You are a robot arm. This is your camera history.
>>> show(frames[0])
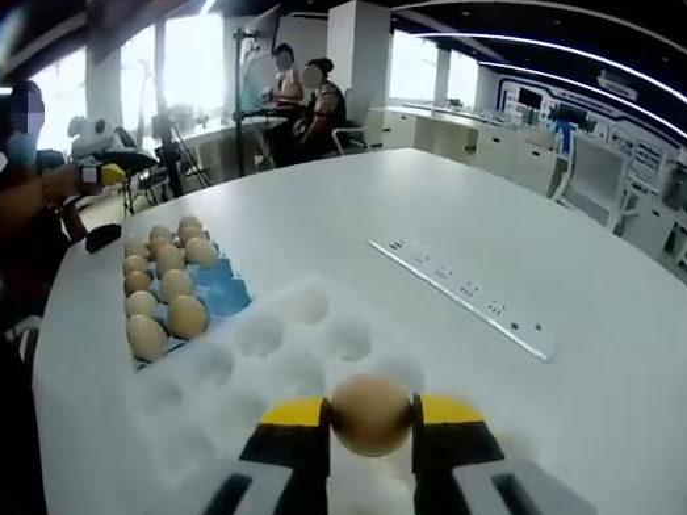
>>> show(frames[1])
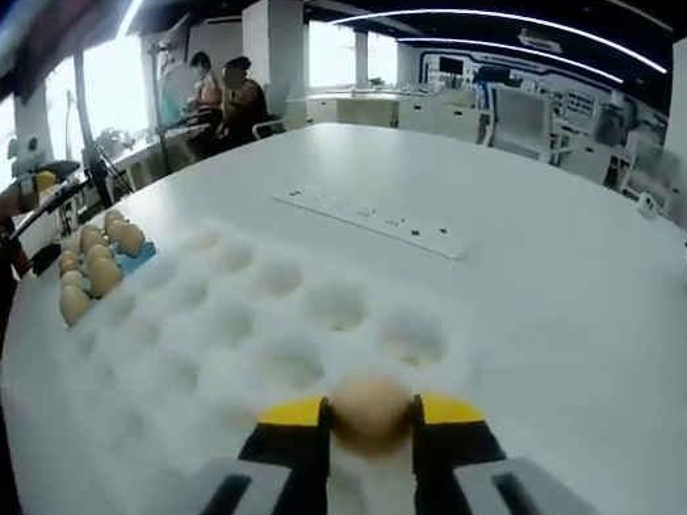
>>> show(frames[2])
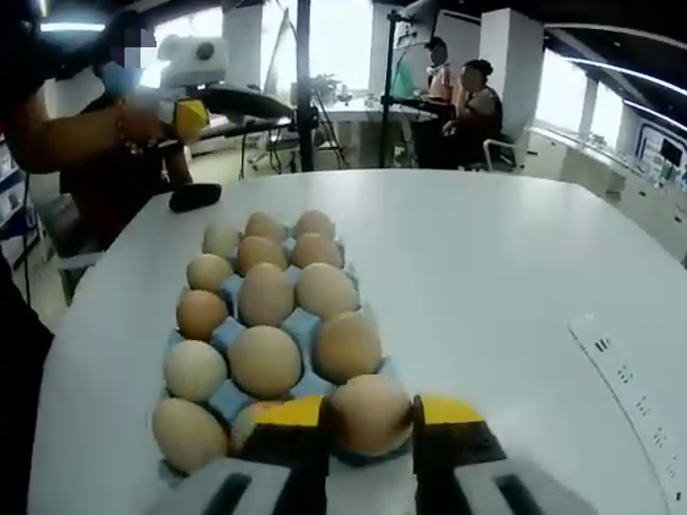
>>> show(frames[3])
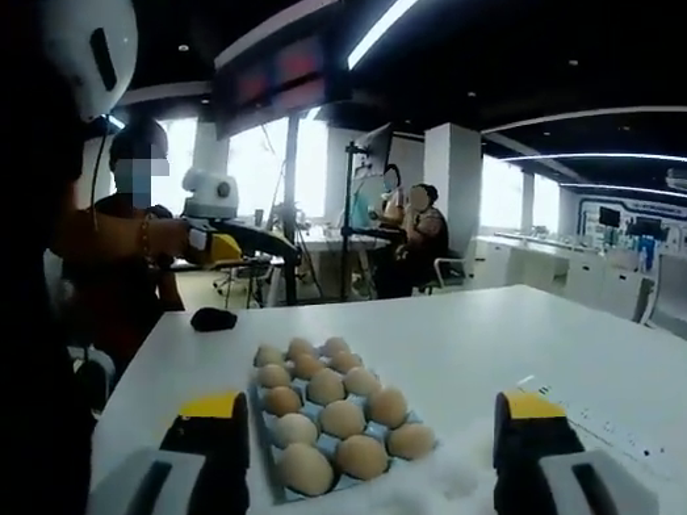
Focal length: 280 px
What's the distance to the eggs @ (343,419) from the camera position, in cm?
I'd say 21.7 centimeters.

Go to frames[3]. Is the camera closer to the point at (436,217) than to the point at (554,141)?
yes

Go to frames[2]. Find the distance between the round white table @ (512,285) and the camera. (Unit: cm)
Roughly 25.0 centimeters.

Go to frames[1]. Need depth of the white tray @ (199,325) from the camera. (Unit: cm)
16.3 centimeters from the camera.

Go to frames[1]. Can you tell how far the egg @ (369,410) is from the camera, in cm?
It's 9.7 centimeters away.

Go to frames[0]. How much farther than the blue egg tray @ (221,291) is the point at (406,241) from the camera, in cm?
It's 12.4 centimeters deeper.

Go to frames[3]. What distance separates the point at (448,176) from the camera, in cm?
It's 387.4 centimeters away.

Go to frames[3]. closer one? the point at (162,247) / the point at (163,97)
The point at (162,247), I think.

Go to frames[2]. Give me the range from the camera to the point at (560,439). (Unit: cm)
Looks like 11.4 centimeters.

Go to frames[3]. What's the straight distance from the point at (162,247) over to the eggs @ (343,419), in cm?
It comes to 33.7 centimeters.

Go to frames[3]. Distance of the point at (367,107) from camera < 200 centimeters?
no

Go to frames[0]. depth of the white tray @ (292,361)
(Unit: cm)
That's 20.0 centimeters.

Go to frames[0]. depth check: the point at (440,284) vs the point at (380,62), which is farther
Probably the point at (380,62).

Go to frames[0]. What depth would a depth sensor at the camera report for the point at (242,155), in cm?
That's 173.7 centimeters.

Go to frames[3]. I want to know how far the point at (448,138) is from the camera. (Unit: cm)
Approximately 382.7 centimeters.

